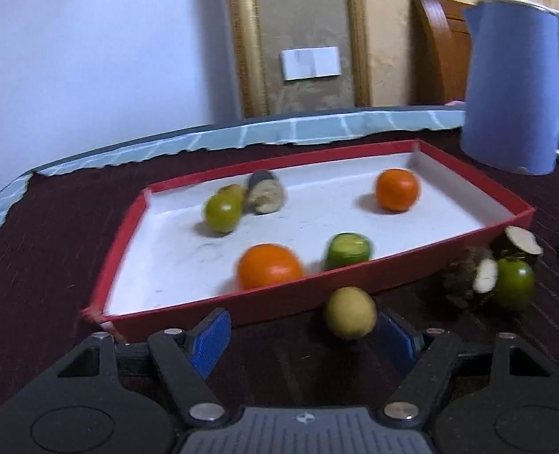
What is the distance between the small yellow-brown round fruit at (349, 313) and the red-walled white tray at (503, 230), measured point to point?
approx. 13.2 centimeters
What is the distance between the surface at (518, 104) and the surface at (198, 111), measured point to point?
approx. 83.6 centimeters
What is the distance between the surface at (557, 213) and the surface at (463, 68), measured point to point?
approx. 93.8 centimeters
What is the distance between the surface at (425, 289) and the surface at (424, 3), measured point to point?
approx. 108.6 centimeters
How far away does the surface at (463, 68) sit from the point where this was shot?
approx. 92.8 centimeters
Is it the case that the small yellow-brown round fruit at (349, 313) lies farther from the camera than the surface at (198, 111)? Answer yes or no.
no
